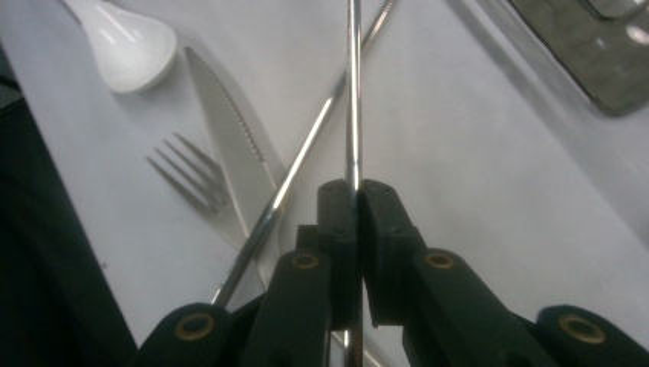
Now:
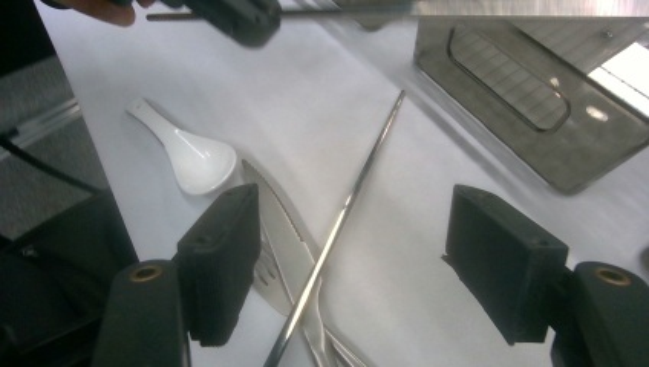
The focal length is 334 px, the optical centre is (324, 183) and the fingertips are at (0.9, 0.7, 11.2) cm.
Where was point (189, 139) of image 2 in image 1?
[113, 15]
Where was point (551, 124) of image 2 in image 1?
[622, 12]
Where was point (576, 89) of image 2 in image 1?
out of view
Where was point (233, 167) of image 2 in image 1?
[171, 55]
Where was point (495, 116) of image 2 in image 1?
[537, 2]
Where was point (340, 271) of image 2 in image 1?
[308, 199]
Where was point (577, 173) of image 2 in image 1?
[634, 88]
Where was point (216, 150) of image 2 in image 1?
[149, 32]
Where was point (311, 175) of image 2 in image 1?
[279, 73]
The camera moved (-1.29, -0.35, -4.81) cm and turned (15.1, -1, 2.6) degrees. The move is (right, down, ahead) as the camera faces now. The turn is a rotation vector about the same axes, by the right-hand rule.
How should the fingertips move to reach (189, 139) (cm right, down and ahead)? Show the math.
In image 1: (113, 15)
Lens distortion: small
Without the rotation = (113, 15) rotated by (-15.1, 1, -2.6) degrees = (134, 124)
Disparity in x = 134 - 189 = -55 px
Pixels from centre = 134 - 324 = -190 px
Depth = (focal length × move right - pixels from centre × move ahead) / disparity = (334 × (-1.29) - (-190) × (-4.81)) / (-55) = (-430.86 - 913.9) / (-55) = -1344.76 / (-55) = 24.5 cm
Right of the camera = (x - centre x) × depth / focal length = (189 - 324) × 24.5 / 334 = -9.9 cm
Down from the camera = (y - centre y) × depth / focal length = (139 - 183) × 24.5 / 334 = -3.2 cm
From the fingertips = (right, down, depth) - fingertips = (-9.9, -3.2, 24.5) - (0.9, 0.7, 11.2) = (-10.8, -3.9, 13.3) cm
Between the fingers? no
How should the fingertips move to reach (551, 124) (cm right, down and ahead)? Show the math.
In image 1: (622, 12)
Lens distortion: small
Without the rotation = (622, 12) rotated by (-15.1, 1, -2.6) degrees = (598, 98)
Disparity in x = 598 - 551 = 47 px
Pixels from centre = 598 - 324 = 274 px
Depth = (focal length × move right - pixels from centre × move ahead) / disparity = (334 × (-1.29) - 274 × (-4.81)) / 47 = (-430.86 - (-1317.94)) / 47 = 887.08 / 47 = 18.9 cm
Right of the camera ≈ 13.0 cm
Down from the camera ≈ -3.4 cm
From the fingertips = (right, down, depth) - fingertips = (13.0, -3.4, 18.9) - (0.9, 0.7, 11.2) = (12.1, -4.1, 7.7) cm
Between the fingers? no
